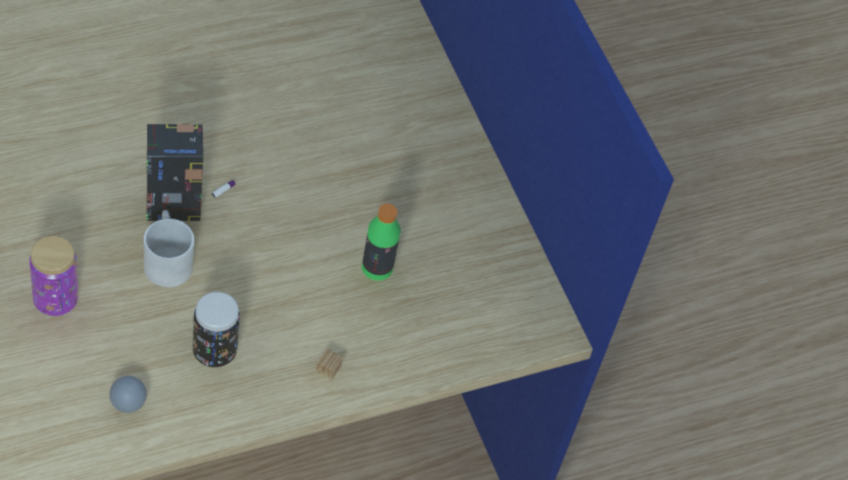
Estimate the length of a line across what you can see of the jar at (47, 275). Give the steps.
Actual span ≈ 6.8 cm
Edge pixels: (31, 277), (76, 274)
Apparent span = √((76 − 31)² + (277 − 274)²) = 45 px
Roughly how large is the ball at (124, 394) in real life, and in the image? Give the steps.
Actual span ≈ 5.5 cm
Edge pixels: (109, 394), (146, 394)
Apparent span = 146 − 109 = 37 px
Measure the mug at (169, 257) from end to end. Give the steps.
Actual span ≈ 11.9 cm
Edge pixels: (169, 212), (169, 286)
Apparent span = 286 − 212 = 74 px
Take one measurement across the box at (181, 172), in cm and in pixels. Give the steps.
Actual span ≈ 8.7 cm
Edge pixels: (147, 172), (202, 172)
Apparent span = 202 − 147 = 55 px
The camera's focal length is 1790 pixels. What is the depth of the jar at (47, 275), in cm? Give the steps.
Distance = focal length × actual span ÷ apparent span = 1790 × 6.8 ÷ 45 = 270.5 cm
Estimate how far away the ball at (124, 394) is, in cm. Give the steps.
Distance = focal length × actual span ÷ apparent span = 1790 × 5.5 ÷ 37 = 266.1 cm
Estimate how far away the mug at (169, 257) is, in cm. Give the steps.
Distance = focal length × actual span ÷ apparent span = 1790 × 11.9 ÷ 74 = 287.9 cm
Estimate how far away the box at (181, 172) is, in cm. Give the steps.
Distance = focal length × actual span ÷ apparent span = 1790 × 8.7 ÷ 55 = 283.1 cm
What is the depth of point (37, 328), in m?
2.803
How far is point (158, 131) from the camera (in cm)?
284.2
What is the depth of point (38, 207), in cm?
293.7
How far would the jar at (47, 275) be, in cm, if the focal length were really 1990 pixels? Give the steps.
Distance = focal length × actual span ÷ apparent span = 1990 × 6.8 ÷ 45 = 300.7 cm
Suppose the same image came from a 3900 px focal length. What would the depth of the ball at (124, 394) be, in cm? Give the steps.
Distance = focal length × actual span ÷ apparent span = 3900 × 5.5 ÷ 37 = 579.7 cm
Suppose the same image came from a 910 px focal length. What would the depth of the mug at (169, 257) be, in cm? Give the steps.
Distance = focal length × actual span ÷ apparent span = 910 × 11.9 ÷ 74 = 146.3 cm
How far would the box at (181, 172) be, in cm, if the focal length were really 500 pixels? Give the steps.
Distance = focal length × actual span ÷ apparent span = 500 × 8.7 ÷ 55 = 79.1 cm
